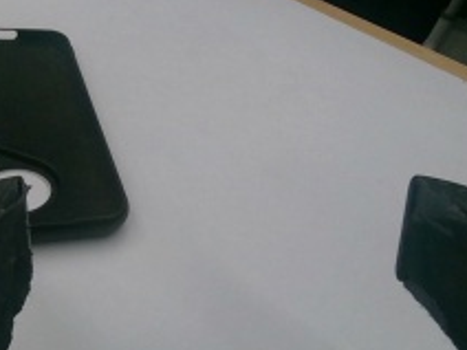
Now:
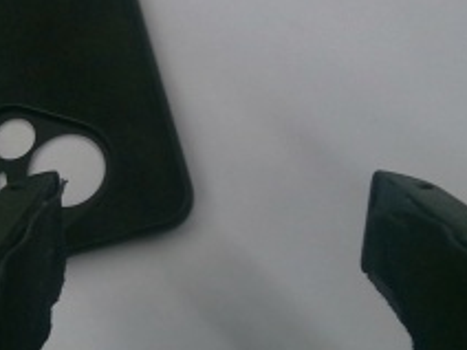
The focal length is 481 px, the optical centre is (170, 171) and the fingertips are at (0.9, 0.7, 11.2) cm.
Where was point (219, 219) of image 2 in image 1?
[154, 227]
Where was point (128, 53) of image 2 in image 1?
[78, 122]
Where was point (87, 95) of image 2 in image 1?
[40, 143]
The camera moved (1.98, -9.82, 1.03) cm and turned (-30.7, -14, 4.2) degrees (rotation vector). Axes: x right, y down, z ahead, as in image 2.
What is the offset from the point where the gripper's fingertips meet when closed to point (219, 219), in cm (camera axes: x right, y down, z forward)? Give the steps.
Match in image 1: (154, 227)
Lens distortion: small
Corrected for the turn = (154, 227) rotated by (30.7, 14, -4.2) degrees = (274, -51)
Shift in y = -51 - 219 = -270 px
Pixels from centre = -51 - 171 = -222 px
Depth = (focal length * move down - pixels from centre * move ahead) / shift = (481 * (-9.82) - (-222) * 1.03) / (-270) = (-4723.42 - (-228.66)) / (-270) = -4494.76 / (-270) = 16.6 cm
Right of the camera = (x - centre x) * depth / focal length = (219 - 170) * 16.6 / 481 = 1.7 cm
Down from the camera = (y - centre y) * depth / focal length = (219 - 171) * 16.6 / 481 = 1.7 cm
Offset = (right, down, depth) - fingertips = (1.7, 1.7, 16.6) - (0.9, 0.7, 11.2) = (0.8, 1.0, 5.4) cm
If I closed now, would that point be between the fingertips? no
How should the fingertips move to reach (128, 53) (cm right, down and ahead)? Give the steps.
Match in image 1: (78, 122)
Lens distortion: small
Corrected for the turn = (78, 122) rotated by (30.7, 14, -4.2) degrees = (177, -177)
Shift in y = -177 - 53 = -230 px
Pixels from centre = -177 - 171 = -348 px
Depth = (focal length * move down - pixels from centre * move ahead) / shift = (481 * (-9.82) - (-348) * 1.03) / (-230) = (-4723.42 - (-358.44)) / (-230) = -4364.98 / (-230) = 19.0 cm
Right of the camera = (x - centre x) * depth / focal length = (128 - 170) * 19.0 / 481 = -1.7 cm
Down from the camera = (y - centre y) * depth / focal length = (53 - 171) * 19.0 / 481 = -4.7 cm
Offset = (right, down, depth) - fingertips = (-1.7, -4.7, 19.0) - (0.9, 0.7, 11.2) = (-2.6, -5.4, 7.8) cm
If I closed now, would that point be between the fingertips? no
